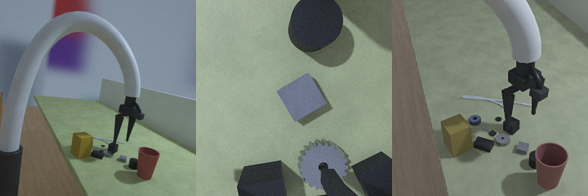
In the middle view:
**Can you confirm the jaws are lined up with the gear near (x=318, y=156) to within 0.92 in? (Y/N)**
N

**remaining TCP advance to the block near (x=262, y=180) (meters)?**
about 0.021 m

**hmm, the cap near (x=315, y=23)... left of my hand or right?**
right

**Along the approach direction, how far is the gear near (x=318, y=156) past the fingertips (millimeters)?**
about 38 mm

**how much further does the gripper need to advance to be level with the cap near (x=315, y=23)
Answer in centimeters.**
about 1.6 cm

